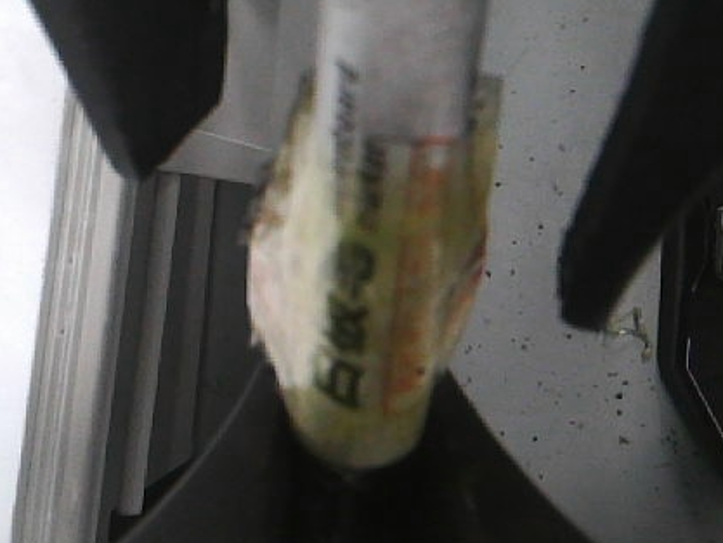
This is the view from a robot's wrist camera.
Question: Depth check: which is nearer the camera, the point at <611, 148> or the point at <514, 242>?
Answer: point at <611, 148>

Question: The point at <408, 474> is how far from the point at <212, 483>, in mm? Number only.
Answer: 26

Question: The point at <212, 483> is how far from the camera, in mm? Number only.
Answer: 84

Question: does the point at <56, 155> sit closer to the lens than the point at <415, 45> does
Answer: No

Question: Measure the straight-line distance from the point at <56, 155> to the point at <611, 148>. Use mm. Number only.
Answer: 189

